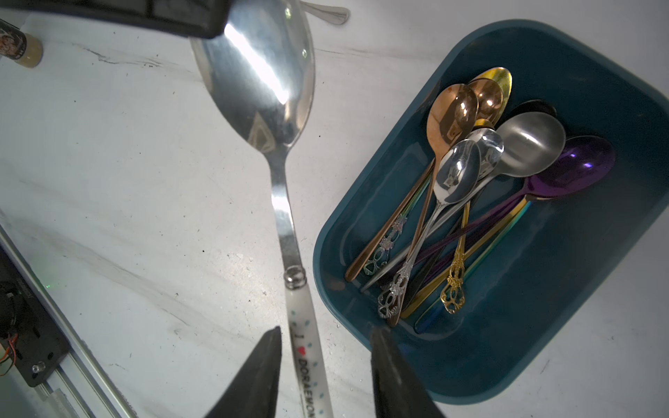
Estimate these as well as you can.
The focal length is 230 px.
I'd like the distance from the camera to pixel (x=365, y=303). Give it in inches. Around 9 inches.
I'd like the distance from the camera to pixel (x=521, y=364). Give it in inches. Around 6 inches.
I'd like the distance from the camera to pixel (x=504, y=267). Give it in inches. Around 8 inches.
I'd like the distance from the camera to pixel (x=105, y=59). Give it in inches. Around 12 inches.
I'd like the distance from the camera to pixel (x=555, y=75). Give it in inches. Around 7 inches.
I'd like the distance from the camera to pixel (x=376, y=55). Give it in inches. Around 10 inches.
